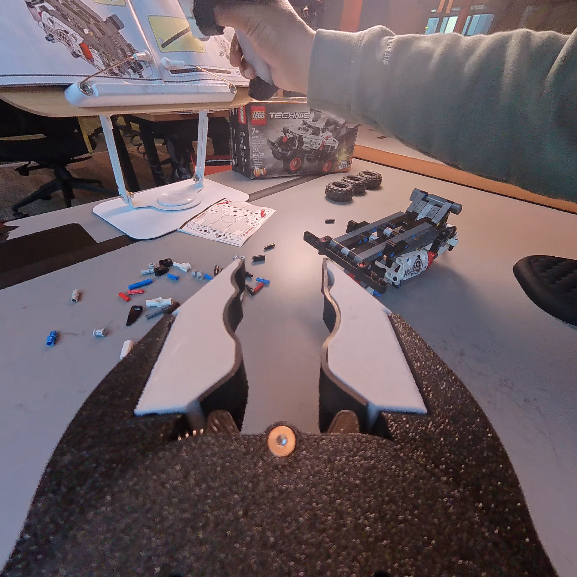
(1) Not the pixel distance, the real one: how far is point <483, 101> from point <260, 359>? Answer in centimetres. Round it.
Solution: 31 cm
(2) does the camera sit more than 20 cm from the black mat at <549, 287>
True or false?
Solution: true
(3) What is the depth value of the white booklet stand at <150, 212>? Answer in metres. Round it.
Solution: 0.40 m
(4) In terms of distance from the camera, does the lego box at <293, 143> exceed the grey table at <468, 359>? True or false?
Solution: true
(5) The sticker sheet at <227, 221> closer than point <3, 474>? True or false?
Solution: false
